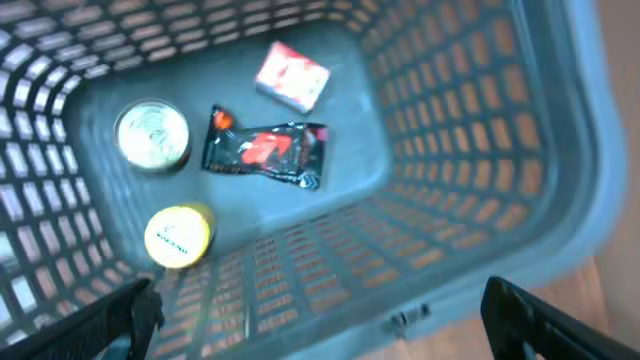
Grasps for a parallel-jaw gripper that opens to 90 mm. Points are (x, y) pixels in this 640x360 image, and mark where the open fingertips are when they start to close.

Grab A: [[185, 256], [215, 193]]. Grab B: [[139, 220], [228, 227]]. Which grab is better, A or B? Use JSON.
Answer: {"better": "B", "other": "finger_hits_object"}

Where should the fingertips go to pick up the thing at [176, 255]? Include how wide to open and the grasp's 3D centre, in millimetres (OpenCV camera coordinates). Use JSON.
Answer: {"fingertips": [[149, 258], [213, 200]], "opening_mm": 85, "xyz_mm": [-142, 49, 330]}

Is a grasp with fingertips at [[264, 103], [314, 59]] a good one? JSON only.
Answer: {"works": true}

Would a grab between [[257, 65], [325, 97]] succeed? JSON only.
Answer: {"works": true}

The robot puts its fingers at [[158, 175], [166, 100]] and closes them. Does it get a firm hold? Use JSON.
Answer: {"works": true}

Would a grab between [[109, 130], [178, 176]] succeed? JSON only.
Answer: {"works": false, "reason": "blocked"}

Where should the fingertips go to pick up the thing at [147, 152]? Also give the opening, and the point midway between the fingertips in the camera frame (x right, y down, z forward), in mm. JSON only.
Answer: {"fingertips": [[153, 99], [165, 175]], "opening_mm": 87, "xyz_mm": [-185, -50, 370]}

